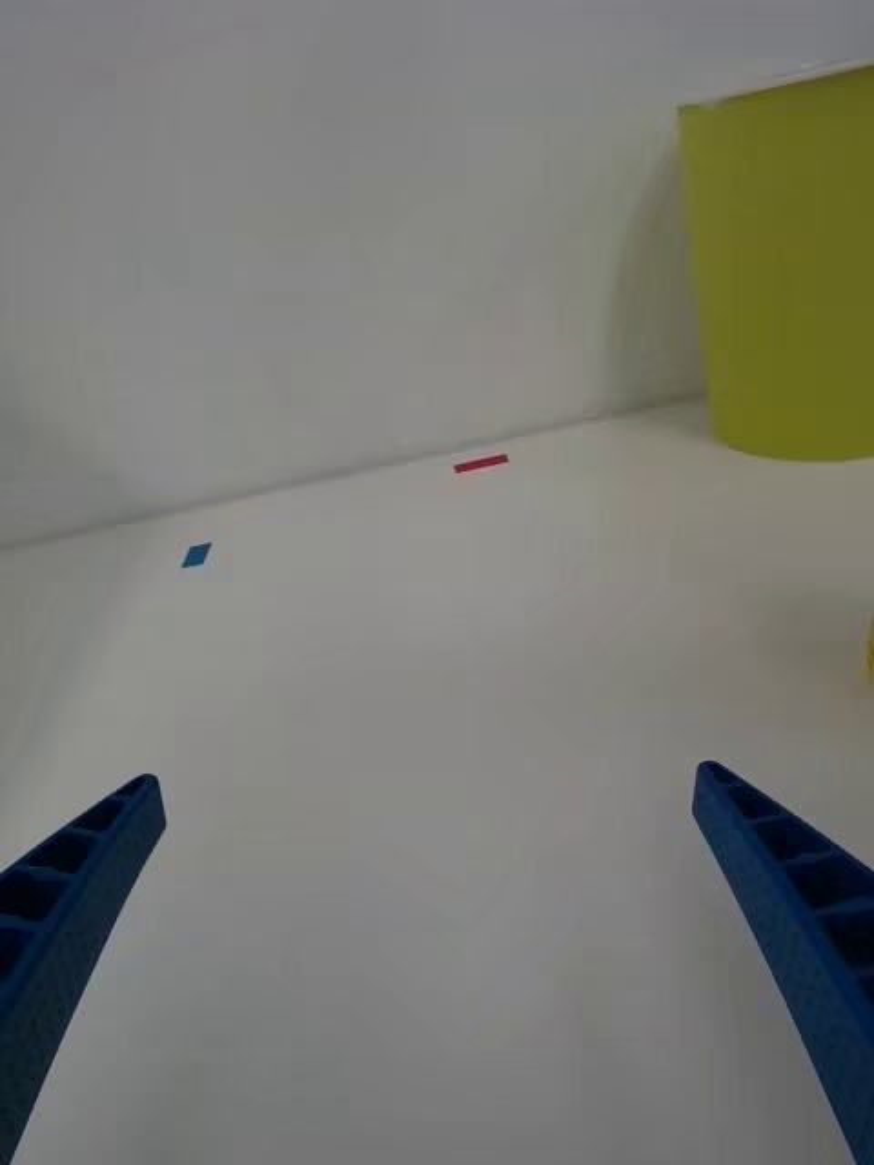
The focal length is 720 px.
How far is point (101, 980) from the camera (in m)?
0.265
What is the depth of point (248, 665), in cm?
43.3
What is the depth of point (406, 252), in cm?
55.1
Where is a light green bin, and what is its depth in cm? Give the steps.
Location: (782, 273)
Edges: (776, 88), (776, 457)
Apparent size = 457 - 88 = 369 px
True size ≈ 22.5 cm
Depth = focal length × true size / apparent size = 720 × 22.5 / 369 = 43.9 cm
